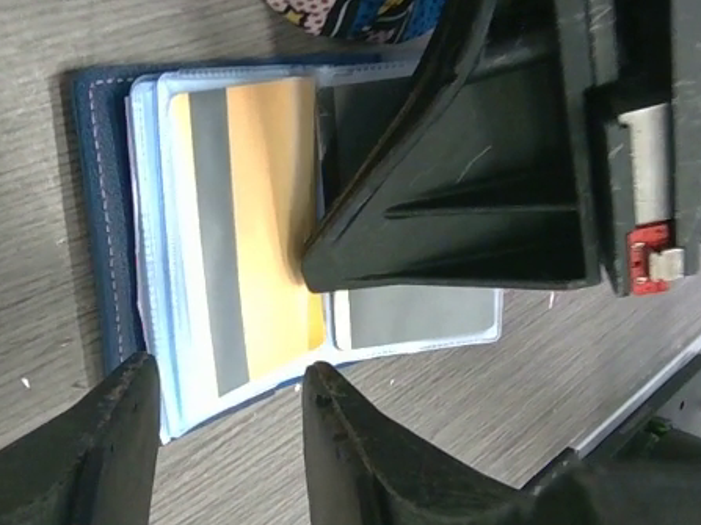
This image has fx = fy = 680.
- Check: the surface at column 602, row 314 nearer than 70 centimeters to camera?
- Yep.
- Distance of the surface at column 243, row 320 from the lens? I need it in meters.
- 0.196 meters.
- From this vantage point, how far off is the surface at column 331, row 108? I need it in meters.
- 0.208 meters.
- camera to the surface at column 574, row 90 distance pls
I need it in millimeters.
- 151 millimeters.
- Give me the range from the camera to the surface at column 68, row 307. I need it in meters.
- 0.164 meters.
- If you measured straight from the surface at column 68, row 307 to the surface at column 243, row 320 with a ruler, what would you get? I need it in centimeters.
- 5.2 centimeters.
